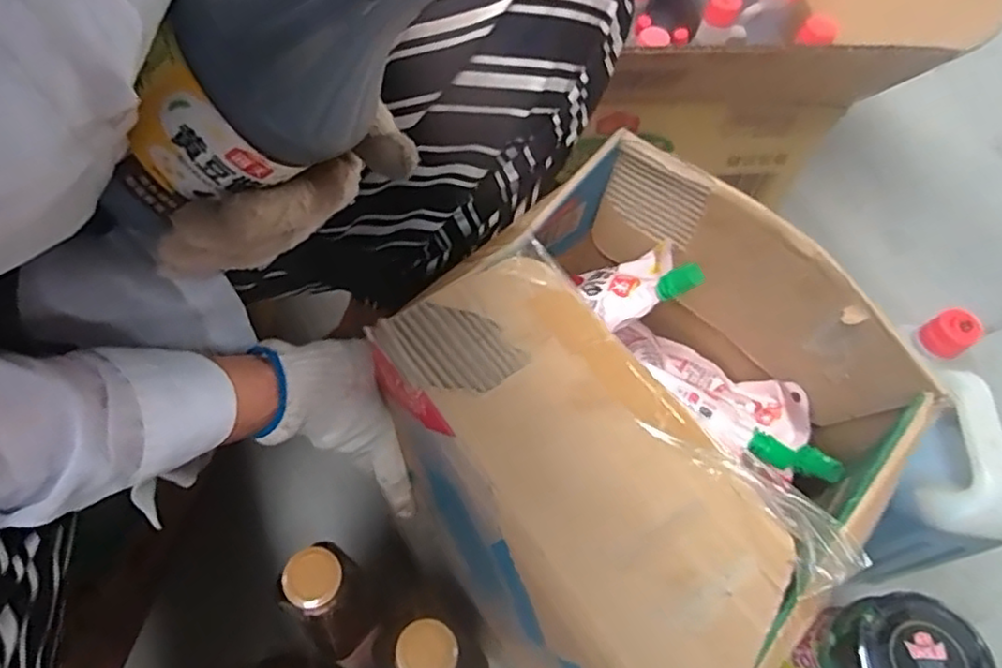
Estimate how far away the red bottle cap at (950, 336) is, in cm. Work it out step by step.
Edges: (925, 351), (975, 315)
Real span ~ 4.4 cm
Apparent span = sqrt((975 - 925)**2 + (351 - 315)**2) = 62 px
Focal length ~ 650 px
Depth = focal length * real span / apparent span = 650 * 4.4 / 62 = 46.1 cm
